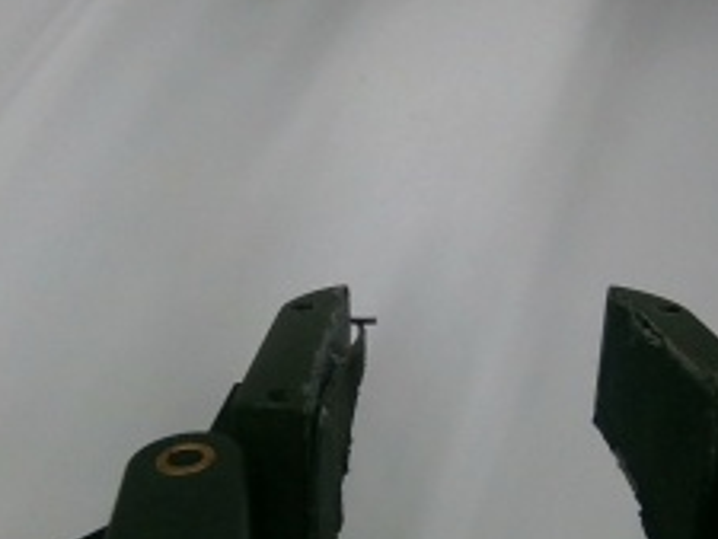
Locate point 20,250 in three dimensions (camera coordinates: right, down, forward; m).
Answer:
(-0.100, -0.005, 0.217)

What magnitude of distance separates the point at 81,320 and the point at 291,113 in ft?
0.31

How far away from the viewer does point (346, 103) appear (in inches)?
9.44

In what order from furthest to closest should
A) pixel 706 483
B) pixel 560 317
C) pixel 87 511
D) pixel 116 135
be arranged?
pixel 116 135
pixel 560 317
pixel 87 511
pixel 706 483

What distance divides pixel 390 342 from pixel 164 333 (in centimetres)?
6.5

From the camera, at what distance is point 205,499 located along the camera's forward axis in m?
0.07

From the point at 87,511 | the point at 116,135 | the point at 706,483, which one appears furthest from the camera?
the point at 116,135

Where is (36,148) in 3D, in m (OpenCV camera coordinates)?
(-0.102, -0.038, 0.232)

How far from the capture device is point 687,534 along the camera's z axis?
7.2 cm

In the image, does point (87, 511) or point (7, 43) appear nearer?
point (87, 511)

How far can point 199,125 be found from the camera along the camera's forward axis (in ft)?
0.77

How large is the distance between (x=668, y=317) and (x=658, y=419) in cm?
1.5

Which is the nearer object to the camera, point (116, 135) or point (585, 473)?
point (585, 473)

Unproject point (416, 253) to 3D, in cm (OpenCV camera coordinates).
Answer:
(1.8, -0.5, 21.6)

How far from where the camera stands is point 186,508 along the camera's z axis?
0.209 ft

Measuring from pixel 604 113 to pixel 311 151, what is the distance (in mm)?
103

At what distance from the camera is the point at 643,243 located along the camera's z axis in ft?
0.71

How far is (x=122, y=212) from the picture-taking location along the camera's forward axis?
0.729 feet

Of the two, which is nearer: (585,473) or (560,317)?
(585,473)

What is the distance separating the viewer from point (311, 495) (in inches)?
2.93

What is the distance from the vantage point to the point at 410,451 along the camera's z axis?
189mm

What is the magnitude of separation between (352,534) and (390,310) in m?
0.06

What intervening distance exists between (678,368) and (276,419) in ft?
0.15
